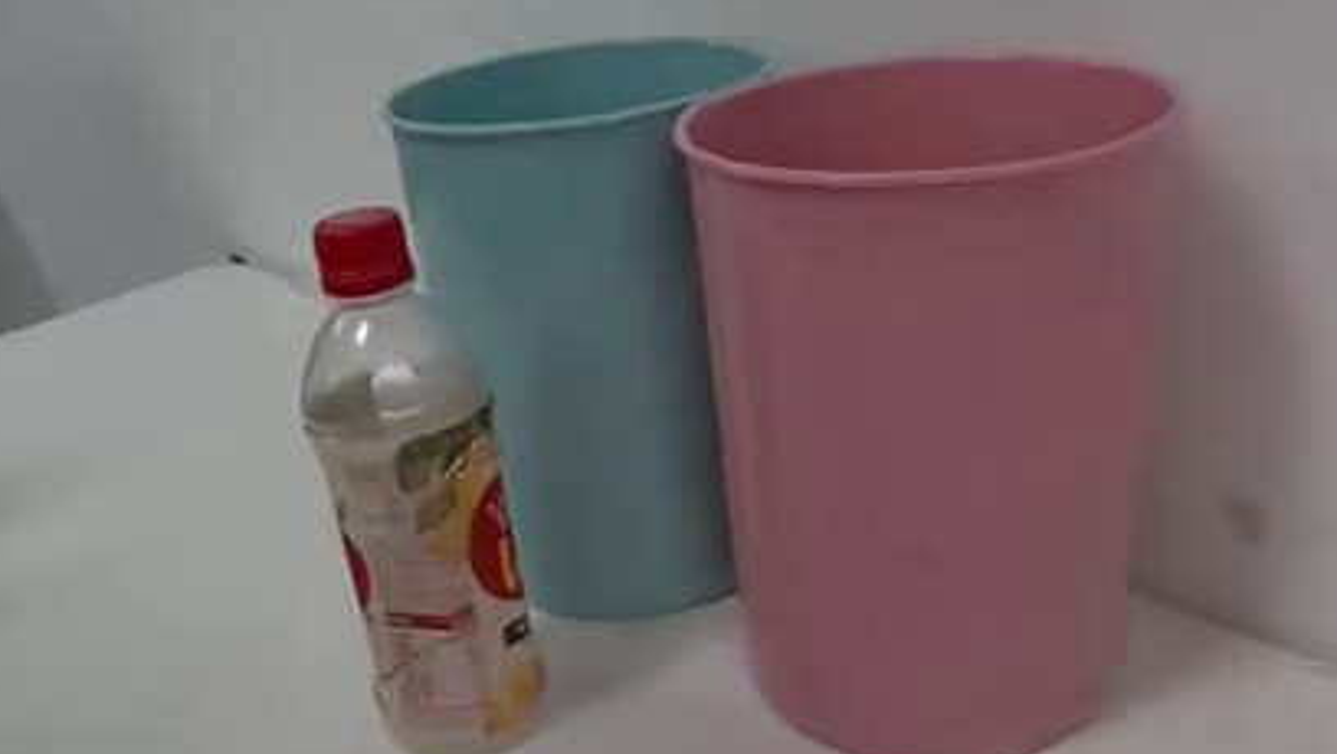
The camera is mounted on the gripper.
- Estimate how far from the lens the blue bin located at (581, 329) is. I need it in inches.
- 19.9 in
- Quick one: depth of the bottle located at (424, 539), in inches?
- 17.8 in
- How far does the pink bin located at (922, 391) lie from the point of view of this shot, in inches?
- 15.7 in
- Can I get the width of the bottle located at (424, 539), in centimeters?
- 6.0 cm
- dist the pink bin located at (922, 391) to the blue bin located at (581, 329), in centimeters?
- 15.6 cm
